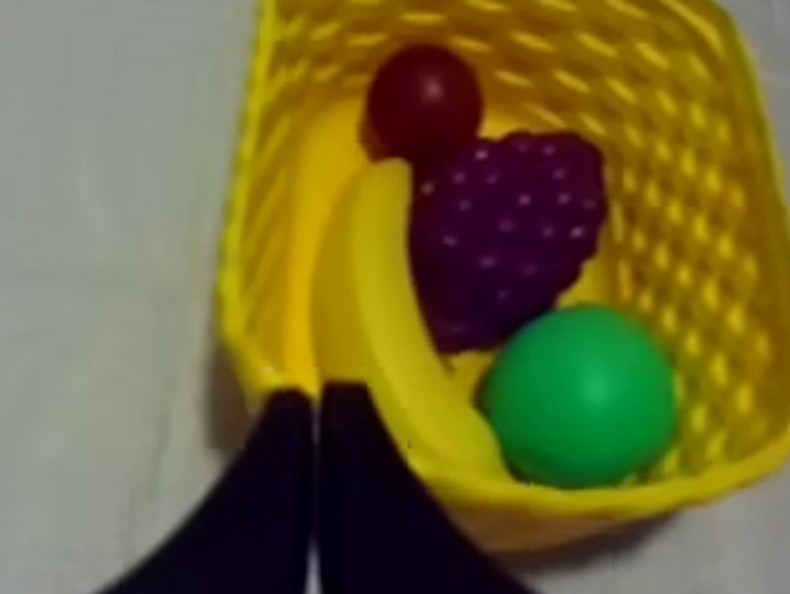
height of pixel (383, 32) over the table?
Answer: 1.4 inches
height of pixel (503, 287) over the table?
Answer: 1.4 inches
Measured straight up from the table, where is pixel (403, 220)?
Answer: 0.9 inches
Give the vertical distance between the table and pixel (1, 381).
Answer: 0.0 inches
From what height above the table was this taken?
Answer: 12.5 inches
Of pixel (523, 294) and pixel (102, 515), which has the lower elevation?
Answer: pixel (102, 515)
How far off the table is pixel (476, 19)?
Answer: 1.8 inches
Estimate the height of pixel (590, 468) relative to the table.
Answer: 1.4 inches
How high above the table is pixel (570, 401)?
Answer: 1.8 inches
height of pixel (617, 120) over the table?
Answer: 1.1 inches
